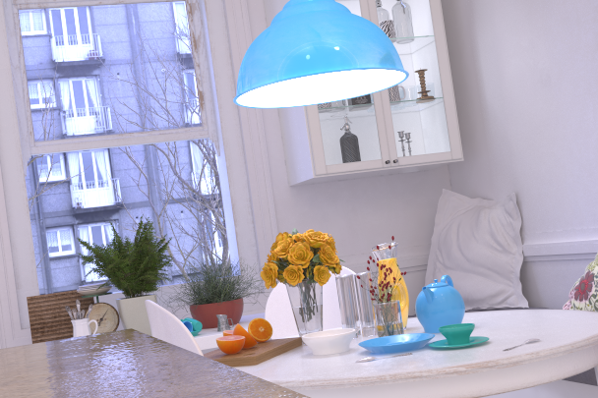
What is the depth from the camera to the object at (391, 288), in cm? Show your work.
Opposite edges: (383, 243), (403, 328)
Actual span across the line of sight ~ 26.5 cm
Span in the image = sqrt((403 - 383)**2 + (328 - 243)**2) = 87 px
Focal length ~ 870 px
Distance from the camera = focal length * actual span / span in the image = 870 * 26.5 / 87 = 265.0 cm
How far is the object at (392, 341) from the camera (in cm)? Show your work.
Opposite edges: (359, 345), (434, 337)
Actual span across the line of sight ~ 19.3 cm
Span in the image = sqrt((434 - 359)**2 + (345 - 337)**2) = 75 px
Distance from the camera = focal length * actual span / span in the image = 870 * 19.3 / 75 = 223.9 cm
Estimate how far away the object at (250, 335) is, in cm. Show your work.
Opposite edges: (217, 344), (272, 327)
Actual span across the line of sight ~ 16.5 cm
Span in the image = sqrt((272 - 217)**2 + (344 - 327)**2) = 58 px
Distance from the camera = focal length * actual span / span in the image = 870 * 16.5 / 58 = 247.5 cm
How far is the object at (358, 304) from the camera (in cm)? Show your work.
Opposite edges: (352, 273), (359, 337)
Actual span across the line of sight ~ 19.6 cm
Span in the image = sqrt((359 - 352)**2 + (337 - 273)**2) = 64 px
Distance from the camera = focal length * actual span / span in the image = 870 * 19.6 / 64 = 266.4 cm
